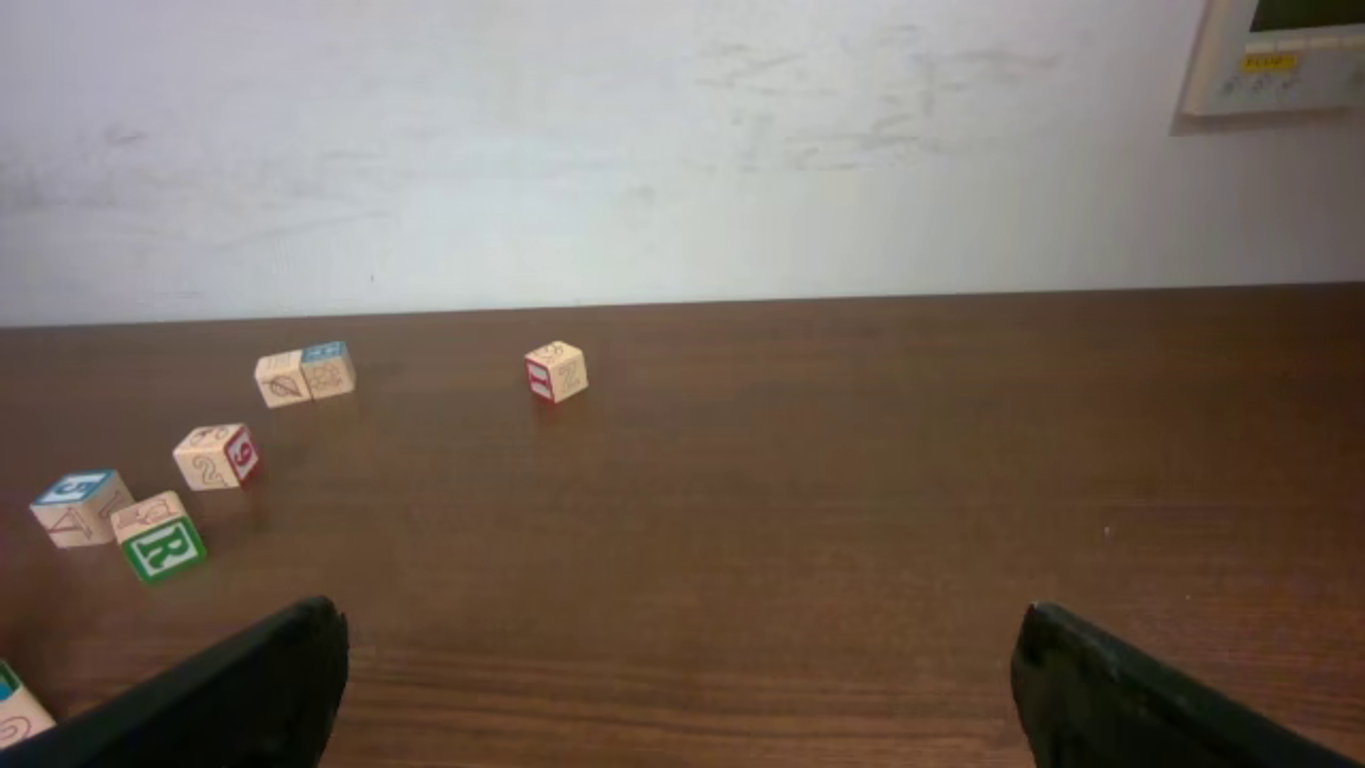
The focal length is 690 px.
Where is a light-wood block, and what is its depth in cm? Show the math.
Position in the image: (88, 493)
Edge pixels: (64, 477), (107, 541)
Size in the image = √((107 - 64)² + (541 - 477)²) = 77 px
True size ≈ 4.4 cm
Depth = focal length × true size / size in the image = 690 × 4.4 / 77 = 39.4 cm
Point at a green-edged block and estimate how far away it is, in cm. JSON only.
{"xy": [163, 551], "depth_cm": 35.9}
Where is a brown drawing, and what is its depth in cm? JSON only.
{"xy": [201, 461], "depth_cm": 41.8}
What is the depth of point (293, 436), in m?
0.479
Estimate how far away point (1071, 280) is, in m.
0.608
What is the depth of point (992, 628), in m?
0.300
